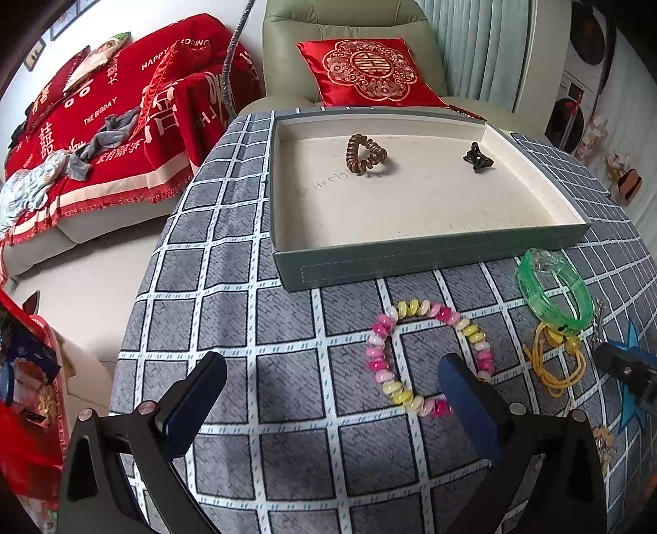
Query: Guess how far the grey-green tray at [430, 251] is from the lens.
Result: About 135 millimetres from the camera.
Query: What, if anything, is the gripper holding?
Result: The gripper does not appear to be holding anything.
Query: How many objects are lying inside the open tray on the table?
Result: Two objects.
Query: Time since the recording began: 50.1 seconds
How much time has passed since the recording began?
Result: 50.1 seconds.
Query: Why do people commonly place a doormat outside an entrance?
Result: It allows visitors to wipe dirt and moisture from their shoes before entering.
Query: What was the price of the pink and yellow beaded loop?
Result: The photo cannot show that.
